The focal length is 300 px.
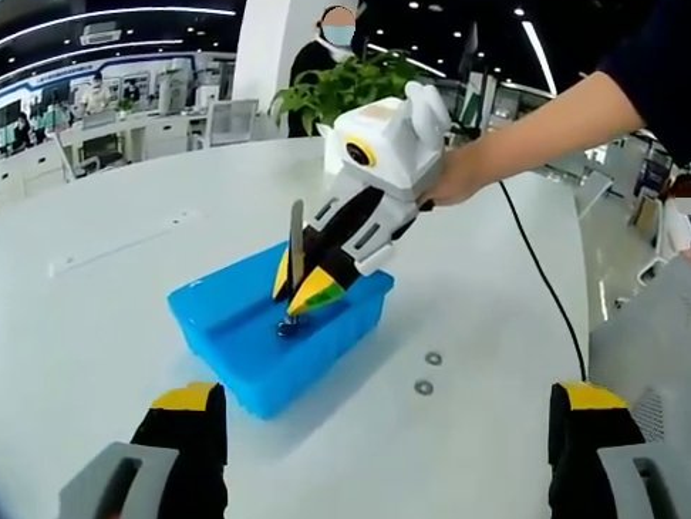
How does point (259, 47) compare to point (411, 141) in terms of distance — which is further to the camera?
point (259, 47)

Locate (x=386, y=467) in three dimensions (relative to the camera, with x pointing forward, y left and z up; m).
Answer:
(0.164, -0.022, -0.138)

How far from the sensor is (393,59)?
605mm

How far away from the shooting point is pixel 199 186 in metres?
0.603

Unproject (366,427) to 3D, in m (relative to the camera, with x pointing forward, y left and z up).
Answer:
(0.192, -0.011, -0.120)

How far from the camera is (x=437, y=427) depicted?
191mm

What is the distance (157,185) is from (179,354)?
1.800 ft

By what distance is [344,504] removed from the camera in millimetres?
139

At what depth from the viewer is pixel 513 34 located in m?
2.996

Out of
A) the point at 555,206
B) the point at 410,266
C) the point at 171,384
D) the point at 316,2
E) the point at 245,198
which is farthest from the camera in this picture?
the point at 316,2

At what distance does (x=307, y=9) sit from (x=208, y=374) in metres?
3.537

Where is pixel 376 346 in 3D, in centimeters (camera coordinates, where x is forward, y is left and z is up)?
(26.5, -2.7, -7.9)

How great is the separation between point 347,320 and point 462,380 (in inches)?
4.49

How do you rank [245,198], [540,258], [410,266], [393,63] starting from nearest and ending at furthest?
[410,266], [540,258], [245,198], [393,63]

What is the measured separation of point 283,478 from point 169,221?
0.438 m

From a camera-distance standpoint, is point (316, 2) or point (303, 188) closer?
point (303, 188)

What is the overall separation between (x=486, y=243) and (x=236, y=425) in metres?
0.466

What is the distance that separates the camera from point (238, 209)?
1.662 feet

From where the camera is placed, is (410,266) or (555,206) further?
(555,206)

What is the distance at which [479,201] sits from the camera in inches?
28.02

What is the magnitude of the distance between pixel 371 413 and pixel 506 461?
11.0 centimetres

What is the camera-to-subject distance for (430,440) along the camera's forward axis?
0.598ft

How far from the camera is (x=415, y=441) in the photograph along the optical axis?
0.596ft
